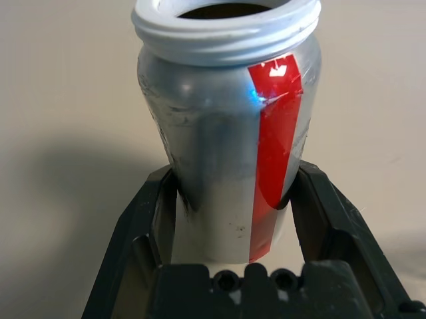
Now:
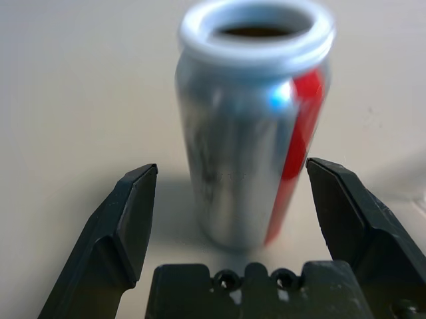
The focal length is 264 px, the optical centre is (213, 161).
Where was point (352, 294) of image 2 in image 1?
on the gripper
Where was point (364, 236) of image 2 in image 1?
on the gripper
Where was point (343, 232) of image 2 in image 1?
on the gripper
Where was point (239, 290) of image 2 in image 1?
on the gripper
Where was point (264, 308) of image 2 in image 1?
on the gripper
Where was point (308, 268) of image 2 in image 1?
on the gripper
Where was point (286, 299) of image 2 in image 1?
on the gripper
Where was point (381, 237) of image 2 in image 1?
on the gripper
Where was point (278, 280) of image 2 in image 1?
on the gripper
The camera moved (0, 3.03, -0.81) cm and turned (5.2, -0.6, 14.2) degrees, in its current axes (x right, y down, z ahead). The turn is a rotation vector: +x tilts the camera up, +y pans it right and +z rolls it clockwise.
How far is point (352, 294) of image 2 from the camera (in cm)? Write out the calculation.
In image 1: it moves with the camera, so can't triangulate
Depth ≈ 5.8 cm
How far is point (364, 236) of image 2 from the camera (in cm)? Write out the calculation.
In image 1: it moves with the camera, so can't triangulate
Depth ≈ 7.7 cm
